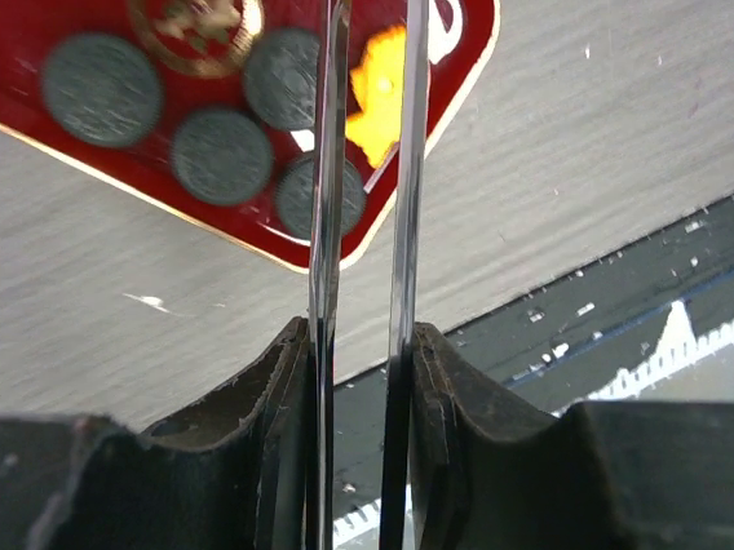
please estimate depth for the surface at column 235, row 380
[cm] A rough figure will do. 10 centimeters
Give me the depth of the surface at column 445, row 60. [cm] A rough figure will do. 25 centimeters
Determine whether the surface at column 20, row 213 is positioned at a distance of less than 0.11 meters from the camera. no
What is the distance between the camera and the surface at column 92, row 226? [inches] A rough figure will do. 10 inches
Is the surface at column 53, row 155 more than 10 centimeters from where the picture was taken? yes
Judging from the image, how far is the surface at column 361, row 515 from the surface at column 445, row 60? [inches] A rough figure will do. 12 inches
